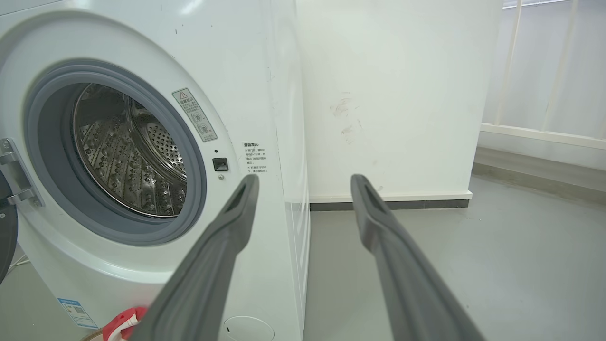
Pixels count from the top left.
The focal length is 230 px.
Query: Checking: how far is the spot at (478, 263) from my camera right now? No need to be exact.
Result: 75 cm
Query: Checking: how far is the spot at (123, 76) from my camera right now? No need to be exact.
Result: 33 cm
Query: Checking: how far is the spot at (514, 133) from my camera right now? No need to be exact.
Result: 129 cm
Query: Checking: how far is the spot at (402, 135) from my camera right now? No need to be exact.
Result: 92 cm
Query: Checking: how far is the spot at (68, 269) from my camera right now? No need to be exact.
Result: 49 cm
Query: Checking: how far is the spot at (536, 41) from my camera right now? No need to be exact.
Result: 110 cm
